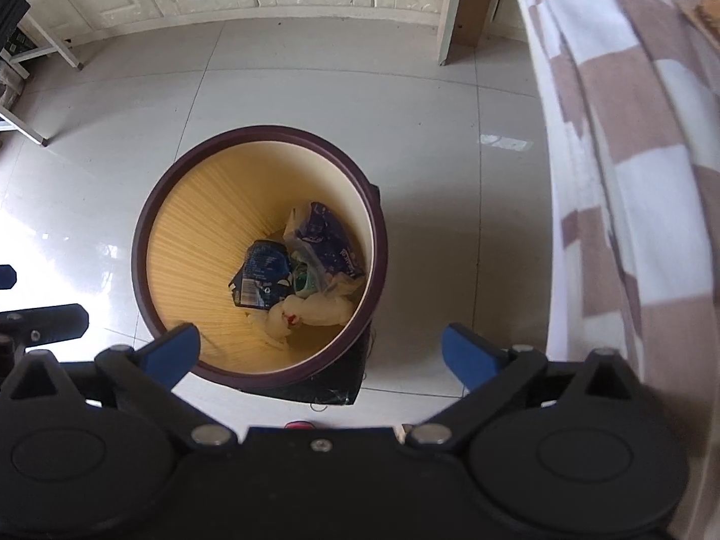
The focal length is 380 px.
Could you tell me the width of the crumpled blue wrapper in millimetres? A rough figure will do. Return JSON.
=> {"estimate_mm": 88}
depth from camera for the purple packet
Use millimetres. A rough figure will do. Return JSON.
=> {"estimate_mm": 490}
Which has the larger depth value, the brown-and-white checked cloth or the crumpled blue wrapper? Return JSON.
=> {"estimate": "crumpled blue wrapper"}
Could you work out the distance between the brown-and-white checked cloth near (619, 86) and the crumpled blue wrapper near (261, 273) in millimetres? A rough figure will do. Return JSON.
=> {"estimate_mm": 494}
